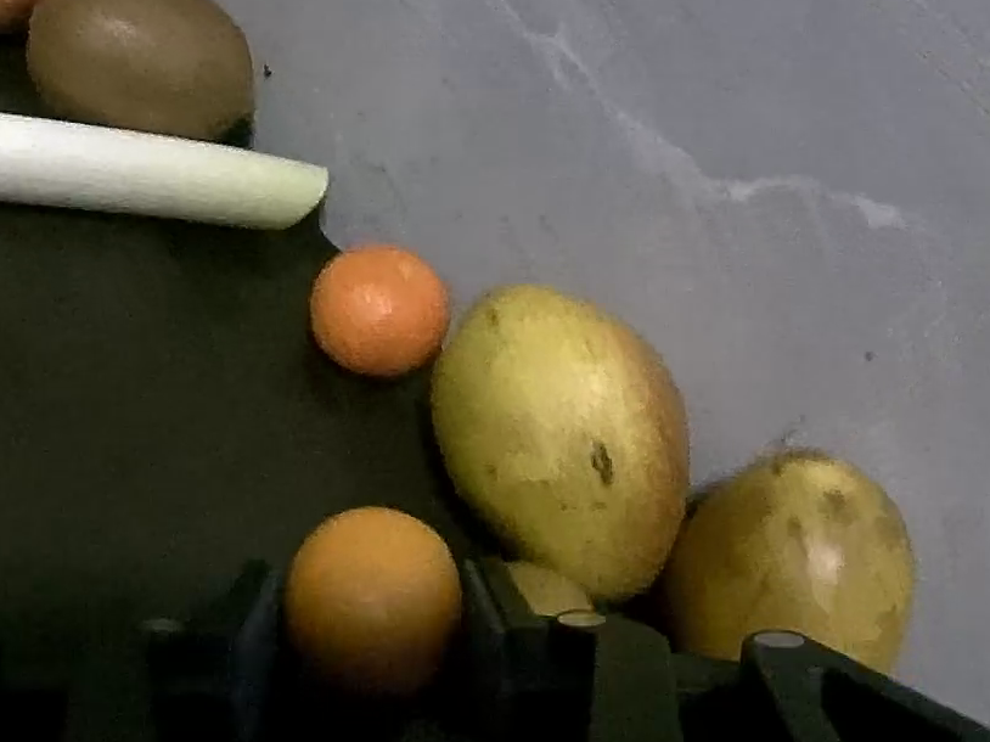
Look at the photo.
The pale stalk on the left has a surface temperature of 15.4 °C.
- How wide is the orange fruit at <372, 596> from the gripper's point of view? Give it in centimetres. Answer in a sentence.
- To fit around the orange fruit at <372, 596>, the fingers should spread 3.1 cm.
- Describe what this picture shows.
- Several round and oval pieces of produce and a pale stalk lie on a dark and grey surface, with black gripper fingers at the bottom edge.
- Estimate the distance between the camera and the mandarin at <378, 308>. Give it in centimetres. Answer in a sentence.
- The mandarin at <378, 308> is at a depth of 20.6 cm.
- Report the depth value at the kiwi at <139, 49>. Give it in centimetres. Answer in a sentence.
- In this image, the depth of the kiwi at <139, 49> is roughly 21.4 cm.
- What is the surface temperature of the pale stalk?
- The pale stalk's surface temperature is 15.4 °C.
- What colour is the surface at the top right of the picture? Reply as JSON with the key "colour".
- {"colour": "grey"}
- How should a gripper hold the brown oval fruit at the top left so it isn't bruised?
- Gently, with a light grip
